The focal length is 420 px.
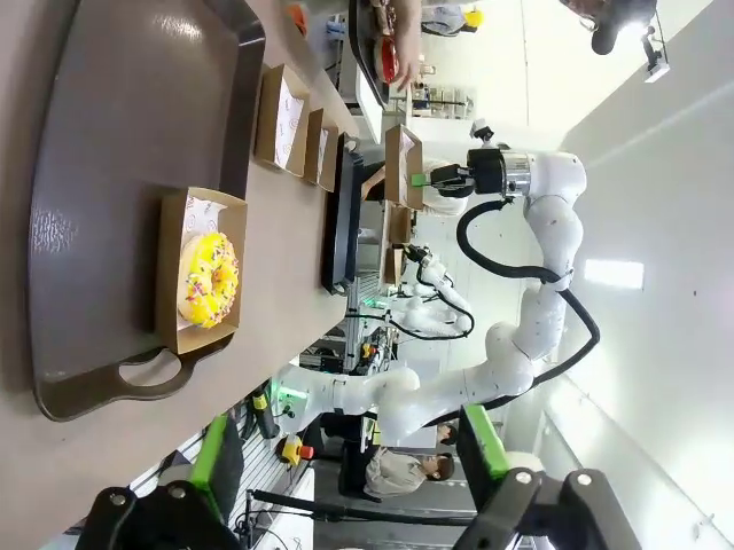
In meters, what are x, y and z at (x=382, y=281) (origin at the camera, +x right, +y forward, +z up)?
(0.148, 2.681, 0.014)

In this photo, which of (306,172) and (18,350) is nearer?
(18,350)

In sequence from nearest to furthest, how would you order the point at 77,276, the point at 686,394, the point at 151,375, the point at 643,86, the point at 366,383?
the point at 77,276 → the point at 151,375 → the point at 366,383 → the point at 686,394 → the point at 643,86

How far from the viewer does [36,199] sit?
205mm

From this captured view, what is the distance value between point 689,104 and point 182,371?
3166mm

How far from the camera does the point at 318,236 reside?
3.060 ft

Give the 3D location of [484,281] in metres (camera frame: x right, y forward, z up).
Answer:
(1.495, 4.831, 0.025)

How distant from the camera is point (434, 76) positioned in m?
4.070

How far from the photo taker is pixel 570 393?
356.4 cm

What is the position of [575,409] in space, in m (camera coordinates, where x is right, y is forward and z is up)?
(1.998, 3.387, -1.171)

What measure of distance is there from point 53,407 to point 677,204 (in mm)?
3131

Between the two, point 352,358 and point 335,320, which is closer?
point 335,320

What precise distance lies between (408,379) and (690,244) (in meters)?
2.201

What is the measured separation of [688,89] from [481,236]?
300.6 centimetres

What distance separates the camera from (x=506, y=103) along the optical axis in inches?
158.79

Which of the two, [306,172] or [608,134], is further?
[608,134]

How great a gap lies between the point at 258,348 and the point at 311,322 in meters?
0.307

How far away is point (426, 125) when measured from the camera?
4279 mm

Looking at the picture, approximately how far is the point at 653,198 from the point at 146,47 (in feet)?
10.792

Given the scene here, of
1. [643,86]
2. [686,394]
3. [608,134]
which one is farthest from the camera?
[608,134]

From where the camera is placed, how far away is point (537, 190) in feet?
2.466

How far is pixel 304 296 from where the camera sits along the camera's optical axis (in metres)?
0.858

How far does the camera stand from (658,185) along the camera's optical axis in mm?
2434
